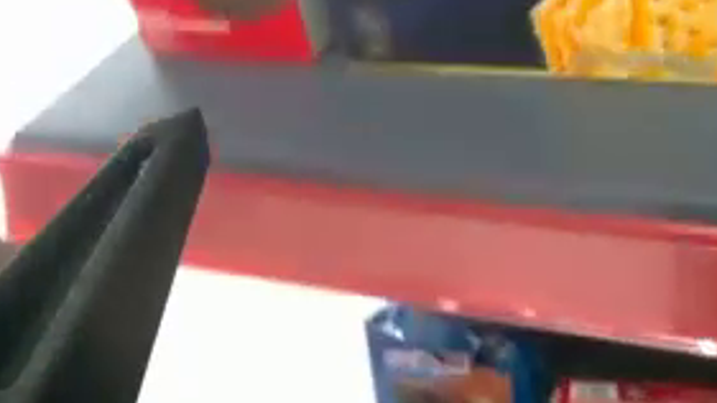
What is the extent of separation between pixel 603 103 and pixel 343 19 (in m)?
0.12

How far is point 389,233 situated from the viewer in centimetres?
30.3

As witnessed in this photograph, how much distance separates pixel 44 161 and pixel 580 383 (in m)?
0.41

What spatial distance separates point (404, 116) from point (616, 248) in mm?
107

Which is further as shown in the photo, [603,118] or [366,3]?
[366,3]

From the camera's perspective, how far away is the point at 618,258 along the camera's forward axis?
0.26 metres

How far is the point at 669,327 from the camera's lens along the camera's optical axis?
260 mm

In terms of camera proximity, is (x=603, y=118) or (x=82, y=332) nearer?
(x=82, y=332)

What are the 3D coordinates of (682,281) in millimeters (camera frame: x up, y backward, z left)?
(-25, -253, -102)

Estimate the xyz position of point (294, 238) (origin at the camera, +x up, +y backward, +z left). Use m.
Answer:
(-0.014, -0.325, 0.023)

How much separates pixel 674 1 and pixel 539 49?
56mm

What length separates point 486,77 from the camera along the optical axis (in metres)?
0.34

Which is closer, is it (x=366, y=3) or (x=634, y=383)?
(x=366, y=3)

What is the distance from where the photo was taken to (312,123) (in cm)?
34.4

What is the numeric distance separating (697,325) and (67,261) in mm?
211

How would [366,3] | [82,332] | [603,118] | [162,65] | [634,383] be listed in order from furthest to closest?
[634,383], [162,65], [366,3], [603,118], [82,332]

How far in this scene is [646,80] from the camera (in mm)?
307

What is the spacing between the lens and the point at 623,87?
0.31 meters

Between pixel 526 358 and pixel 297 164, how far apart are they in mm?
374

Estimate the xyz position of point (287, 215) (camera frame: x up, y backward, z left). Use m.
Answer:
(-0.005, -0.323, 0.025)

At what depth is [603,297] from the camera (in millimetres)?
268

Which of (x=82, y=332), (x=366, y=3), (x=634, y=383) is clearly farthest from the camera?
(x=634, y=383)

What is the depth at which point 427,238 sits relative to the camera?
295mm
